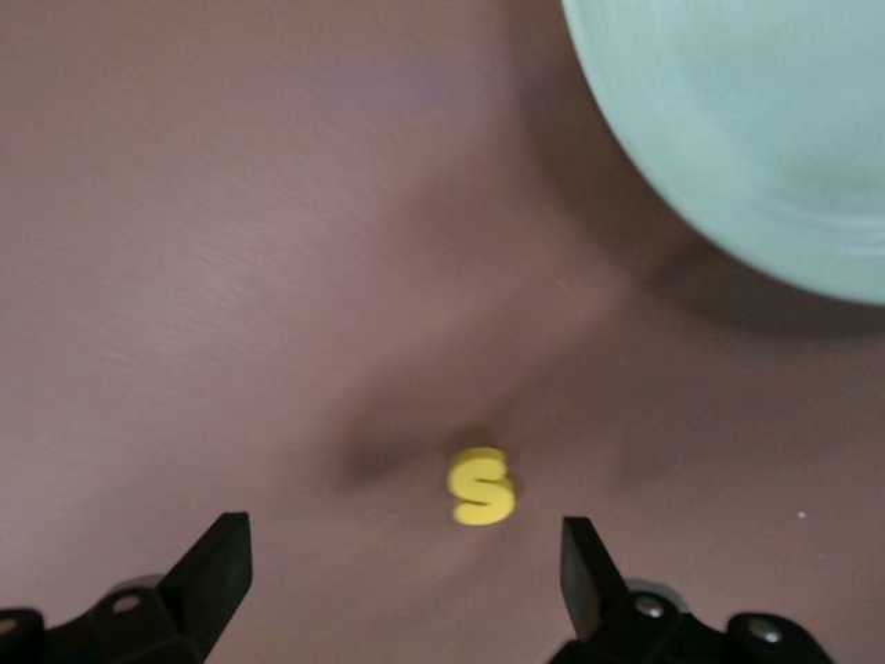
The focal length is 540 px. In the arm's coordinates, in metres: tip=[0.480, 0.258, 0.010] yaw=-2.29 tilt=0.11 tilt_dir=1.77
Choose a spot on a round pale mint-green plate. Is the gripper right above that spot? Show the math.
Round pale mint-green plate: pixel (744, 107)
Spot straight below the gripper: (418, 492)
Error right in the image: about 0.095 m
Error up in the image: about 0.122 m
Image right, in the arm's axes = (cos(yaw), sin(yaw)) = (cos(-2.29), sin(-2.29)) = (-0.659, -0.752)
Image up, in the arm's axes = (-sin(yaw), cos(yaw)) = (0.752, -0.659)
Move = error right * image right + error up * image up = 0.095 * (-0.659, -0.752) + 0.122 * (0.752, -0.659) = (0.029, -0.152) m
New position = tip + move = (0.480, 0.258) + (0.029, -0.152) = (0.509, 0.106) m
Distance to move = sqrt(0.029^2 + (-0.152)^2) = 0.155 m
Lined up (within 0.02 m)? 0.155 >= 0.02, so no
